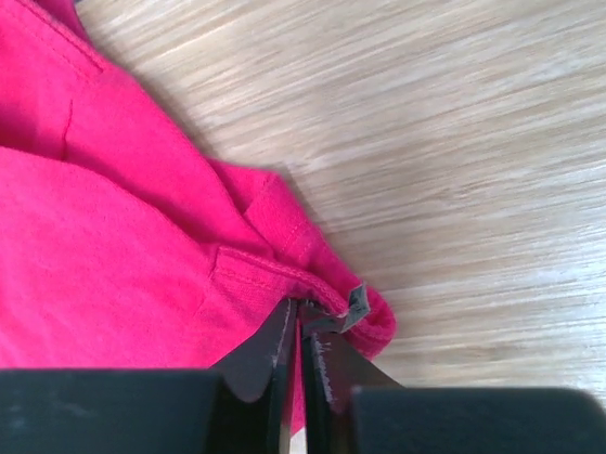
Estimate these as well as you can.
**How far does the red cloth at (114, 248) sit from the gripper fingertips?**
8.0 centimeters.

